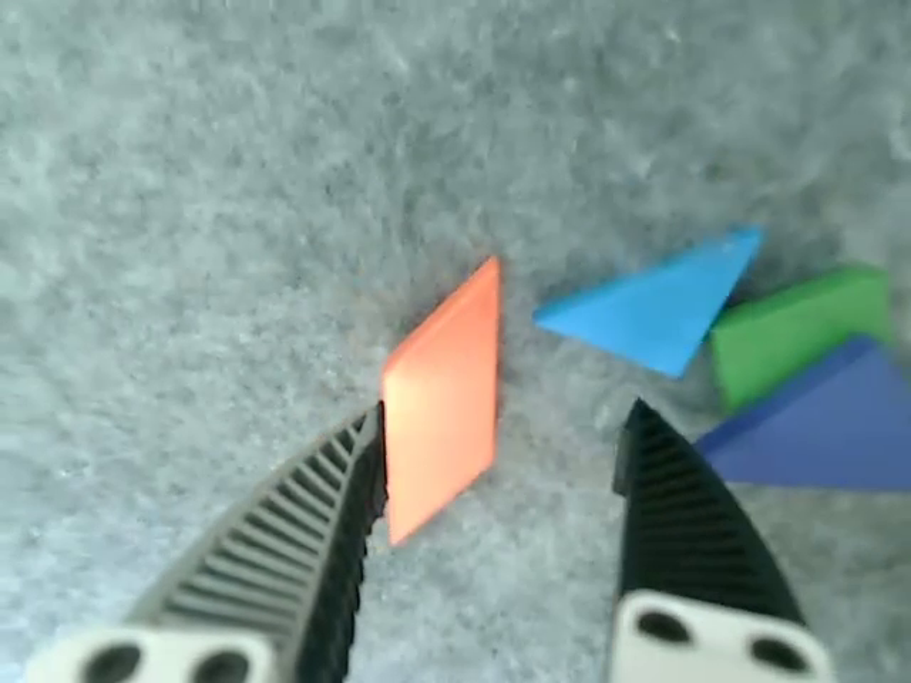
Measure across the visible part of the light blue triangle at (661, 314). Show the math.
Physical size ≈ 2.3 cm
Opposite edges: (645, 270), (683, 371)
Size in the image = √((683 - 645)² + (371 - 270)²) = 108 px
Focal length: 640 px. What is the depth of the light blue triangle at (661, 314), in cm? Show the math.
Distance = focal length × physical size / size in the image = 640 × 2.3 / 108 = 13.6 cm
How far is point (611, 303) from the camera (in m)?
0.131
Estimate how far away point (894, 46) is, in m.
0.122
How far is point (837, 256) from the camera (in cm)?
13.6
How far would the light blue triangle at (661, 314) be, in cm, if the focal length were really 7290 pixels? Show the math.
Distance = focal length × physical size / size in the image = 7290 × 2.3 / 108 = 155.2 cm
